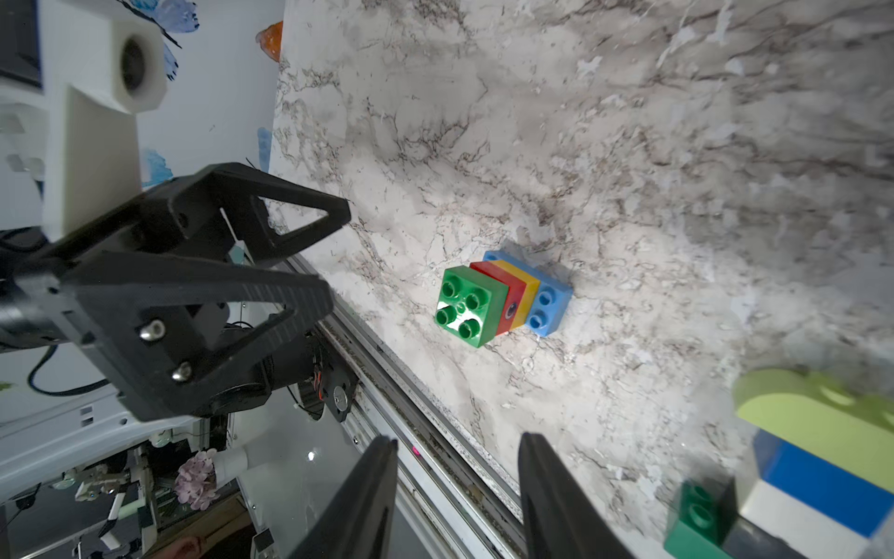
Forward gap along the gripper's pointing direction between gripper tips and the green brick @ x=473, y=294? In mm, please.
81mm or so.
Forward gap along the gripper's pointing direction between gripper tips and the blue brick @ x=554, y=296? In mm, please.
112mm or so.
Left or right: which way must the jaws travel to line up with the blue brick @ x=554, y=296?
Easy: right.
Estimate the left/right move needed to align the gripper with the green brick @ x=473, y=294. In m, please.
Around 0.011m to the right.
